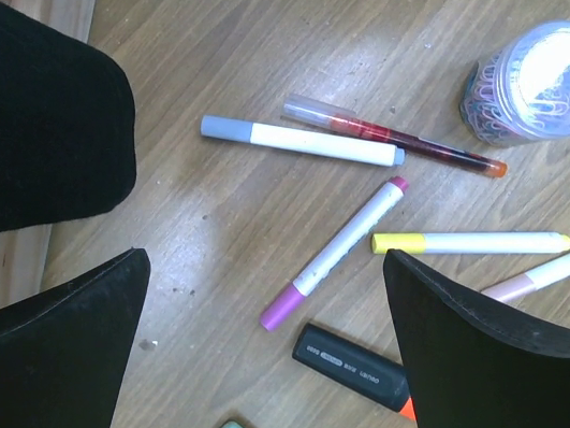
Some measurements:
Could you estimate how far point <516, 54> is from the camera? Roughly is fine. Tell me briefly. Roughly 8 inches from the viewpoint.
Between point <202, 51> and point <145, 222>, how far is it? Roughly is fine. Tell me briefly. Estimated: 4 inches.
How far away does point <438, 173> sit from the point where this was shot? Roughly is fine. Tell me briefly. Maybe 10 inches.
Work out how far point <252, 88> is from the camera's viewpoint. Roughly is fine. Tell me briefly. Its depth is about 10 inches.
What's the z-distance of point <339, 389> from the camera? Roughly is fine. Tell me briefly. About 11 inches from the camera.
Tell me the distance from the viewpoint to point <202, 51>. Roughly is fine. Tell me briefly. 10 inches.
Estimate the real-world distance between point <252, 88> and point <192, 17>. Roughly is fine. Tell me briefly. It comes to 2 inches.
